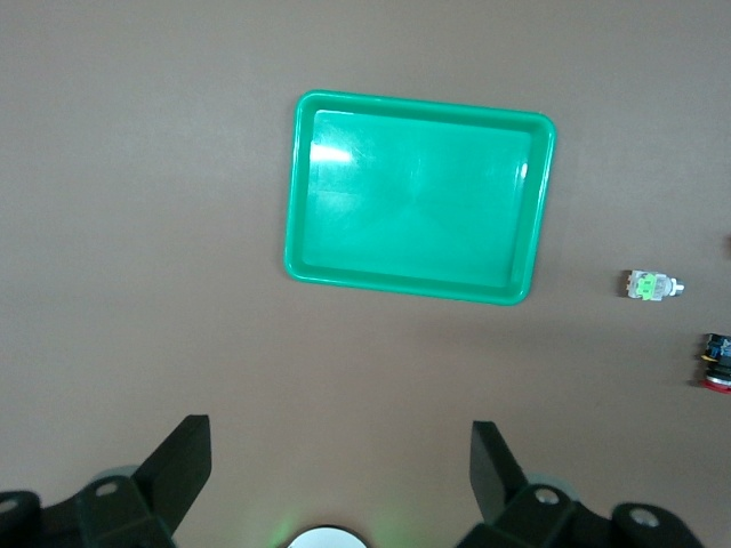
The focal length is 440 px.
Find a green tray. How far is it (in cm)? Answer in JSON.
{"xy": [417, 196], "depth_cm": 60.8}
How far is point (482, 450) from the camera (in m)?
0.136
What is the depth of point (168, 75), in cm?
59.1
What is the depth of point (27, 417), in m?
0.694
